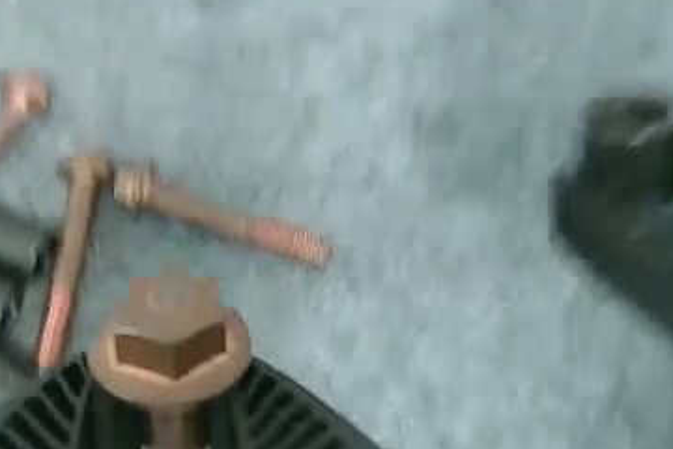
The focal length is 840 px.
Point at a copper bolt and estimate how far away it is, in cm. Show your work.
Position in the image: (137, 188)
Edges: (114, 178), (330, 245)
Apparent size = √((330 − 114)² + (245 − 178)²) = 226 px
Actual size ≈ 7.5 cm
Depth = focal length × actual size ÷ apparent size = 840 × 7.5 ÷ 226 = 27.9 cm
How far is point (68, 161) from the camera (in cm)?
28.2
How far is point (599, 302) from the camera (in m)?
0.286
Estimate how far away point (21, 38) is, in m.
0.316
